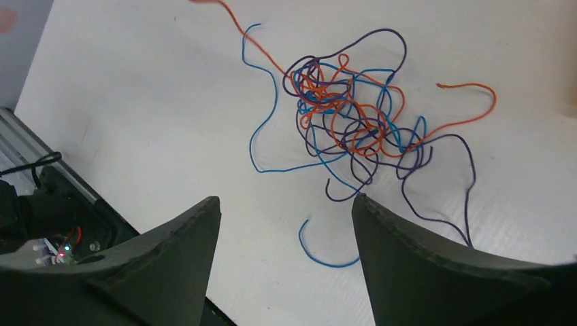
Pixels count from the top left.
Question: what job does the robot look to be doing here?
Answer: untangling cords

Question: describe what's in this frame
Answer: Two dark gripper fingers are over a pale surface with a tangle of orange, blue and dark purple cords, and some dark hardware with a cable is at the left edge.

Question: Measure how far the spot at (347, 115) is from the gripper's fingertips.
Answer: The spot at (347, 115) is 16.1 cm away.

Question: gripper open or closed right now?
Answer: open

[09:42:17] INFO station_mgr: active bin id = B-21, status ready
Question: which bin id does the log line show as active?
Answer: B-21

